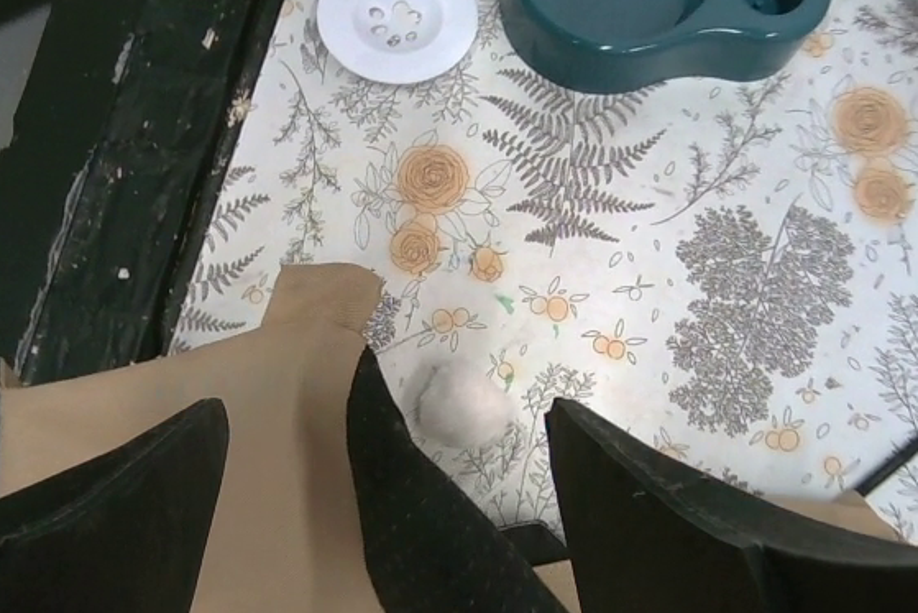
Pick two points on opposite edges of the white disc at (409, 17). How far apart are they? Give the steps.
Physical size ≈ 9.1 cm
Edges: (316, 17), (477, 17)
Size in the image = 477 − 316 = 161 px
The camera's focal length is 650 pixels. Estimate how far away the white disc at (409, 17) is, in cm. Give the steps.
Distance from the camera = focal length × physical size / size in the image = 650 × 9.1 / 161 = 36.7 cm
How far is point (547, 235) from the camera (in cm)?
34.6
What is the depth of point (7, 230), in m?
0.368
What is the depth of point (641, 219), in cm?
34.4
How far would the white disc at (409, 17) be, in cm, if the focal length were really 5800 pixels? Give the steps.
Distance from the camera = focal length × physical size / size in the image = 5800 × 9.1 / 161 = 327.8 cm
